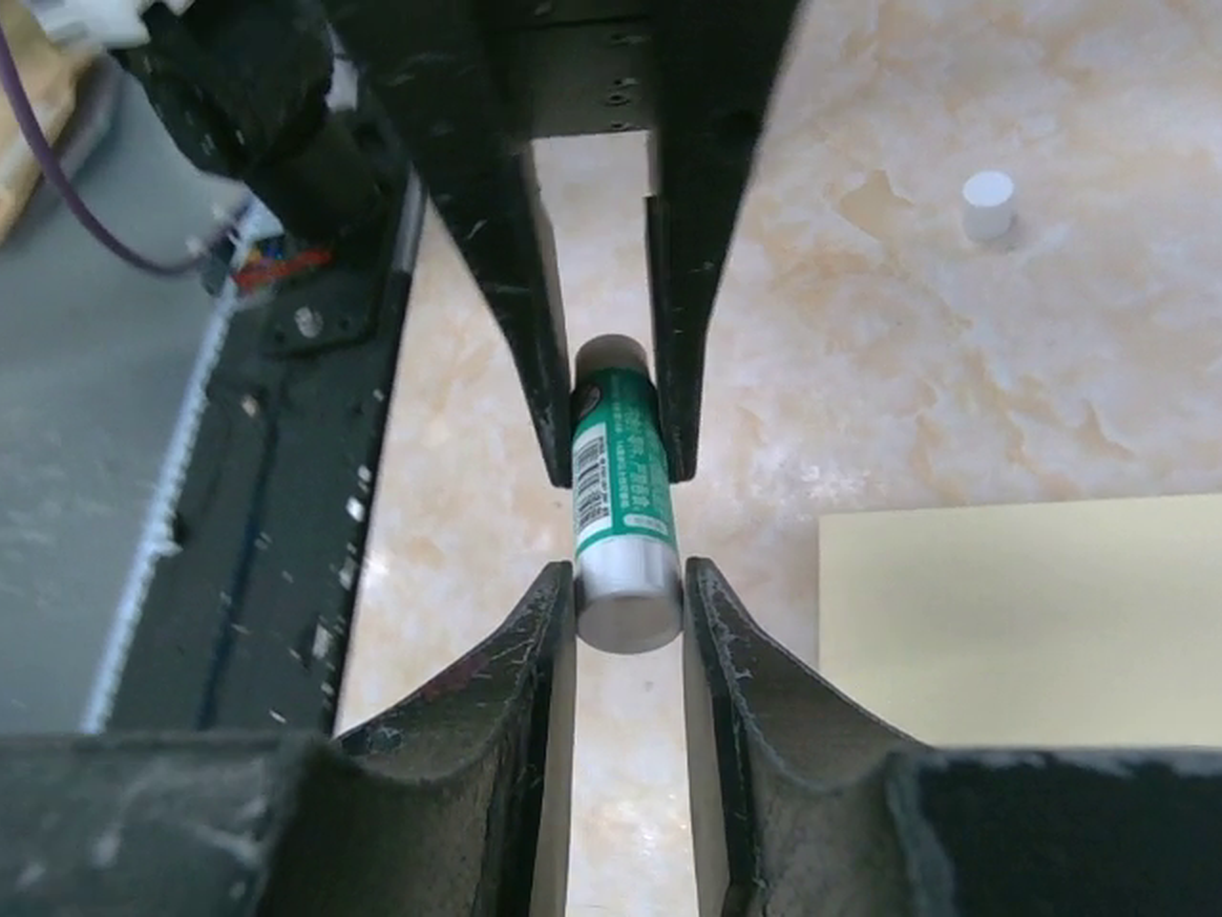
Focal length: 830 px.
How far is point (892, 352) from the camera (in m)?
0.34
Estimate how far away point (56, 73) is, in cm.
65.9
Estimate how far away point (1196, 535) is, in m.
0.27
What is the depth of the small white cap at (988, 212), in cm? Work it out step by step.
Physical size ~ 2.8 cm
Edges: (988, 170), (988, 239)
Apparent size = 239 - 170 = 69 px
Depth = focal length * physical size / apparent size = 830 * 2.8 / 69 = 33.7 cm
